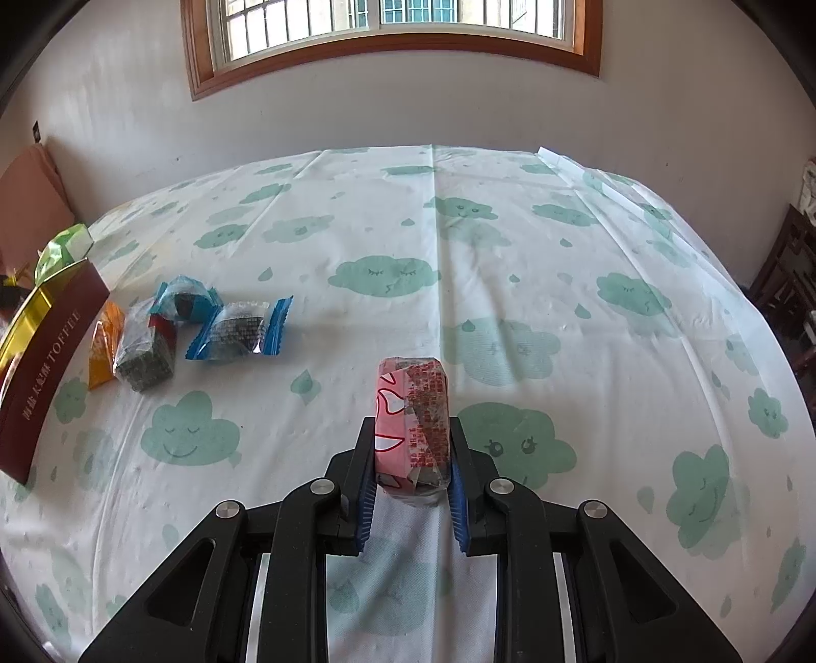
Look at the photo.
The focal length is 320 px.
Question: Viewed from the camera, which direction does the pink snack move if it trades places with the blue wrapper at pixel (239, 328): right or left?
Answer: left

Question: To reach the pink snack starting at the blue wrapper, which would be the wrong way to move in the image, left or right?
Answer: left

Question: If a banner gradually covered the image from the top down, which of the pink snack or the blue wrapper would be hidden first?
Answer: the blue wrapper

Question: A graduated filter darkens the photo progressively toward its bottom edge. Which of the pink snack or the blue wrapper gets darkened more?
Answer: the pink snack

